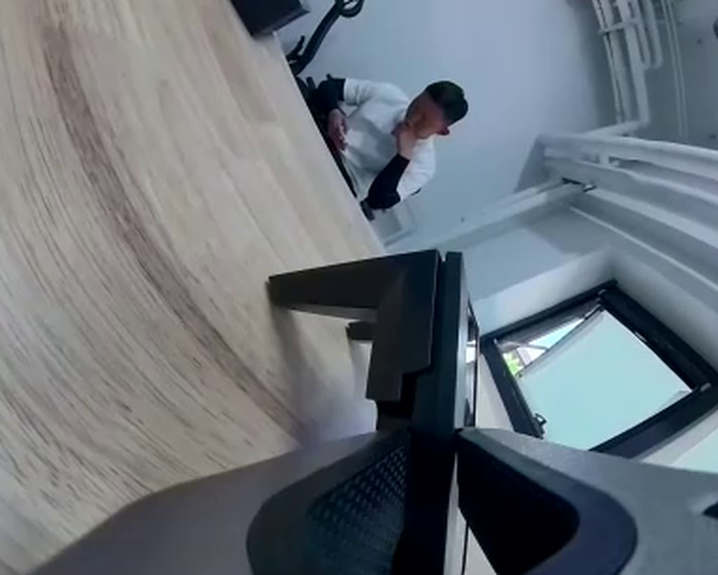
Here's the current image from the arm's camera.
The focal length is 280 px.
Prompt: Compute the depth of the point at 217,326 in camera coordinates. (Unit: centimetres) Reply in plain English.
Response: 11.8 centimetres from the camera.

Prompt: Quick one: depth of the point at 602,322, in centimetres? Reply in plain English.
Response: 125.8 centimetres from the camera.

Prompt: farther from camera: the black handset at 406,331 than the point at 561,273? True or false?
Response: False.

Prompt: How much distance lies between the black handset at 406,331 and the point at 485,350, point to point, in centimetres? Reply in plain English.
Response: Looks like 157.1 centimetres.

